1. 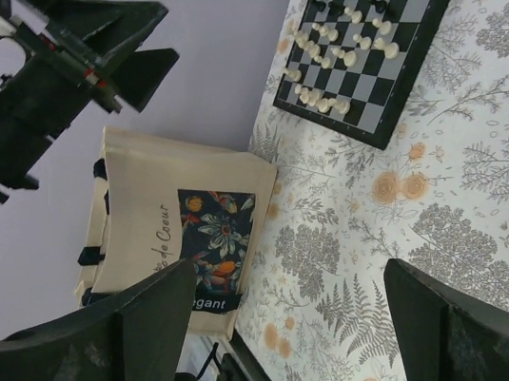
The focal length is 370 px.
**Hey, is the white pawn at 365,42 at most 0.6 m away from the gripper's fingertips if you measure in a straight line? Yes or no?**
yes

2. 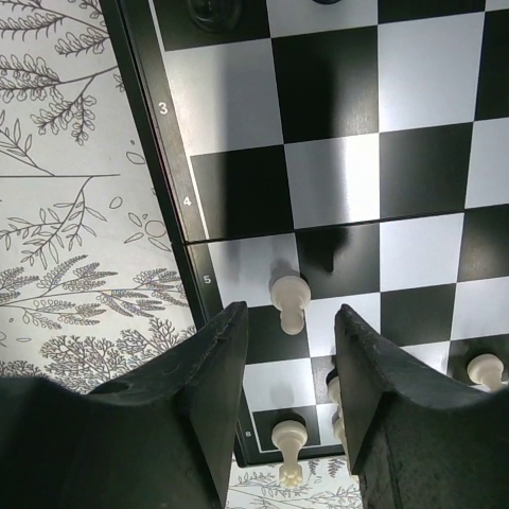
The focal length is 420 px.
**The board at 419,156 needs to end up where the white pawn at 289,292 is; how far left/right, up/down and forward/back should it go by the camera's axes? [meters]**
0.044 m left, then 0.048 m down, then 0.019 m forward

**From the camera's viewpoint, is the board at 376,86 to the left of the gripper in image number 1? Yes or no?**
no

